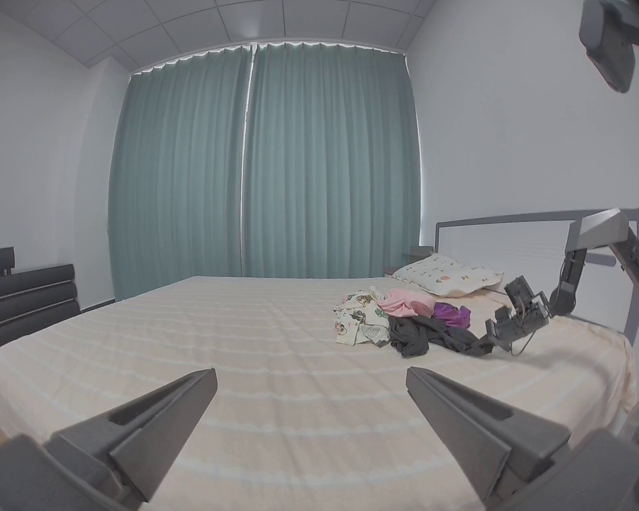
Prompt: Can you measure the point at (216, 106) to the point at (264, 282)? Measure in cm. No need to be exact. Digits only.
Response: 184

Prompt: How much farther off is the point at (275, 171) than the point at (264, 282)? Measure in cm. No need to be exact. Digits only.
Response: 47

Prompt: Work out which of the point at (211, 135) and the point at (357, 358) is closer to the camera.
Response: point at (357, 358)

Prompt: I'd like the distance from the camera to the point at (216, 106). Measure in cm. No need to be exact. Digits only.
Response: 170

Prompt: How distant is the point at (211, 135) from the point at (303, 208)? Measure in cm. No need to be exact. Digits only.
Response: 118

Prompt: How much is the distance from the point at (275, 171) to the point at (357, 358)? Measure in cm. No need to be exact. Digits only.
Response: 177

Prompt: What distance is the point at (303, 208) from the camera at? Measure in cm. No need to be exact. Digits only.
Response: 186

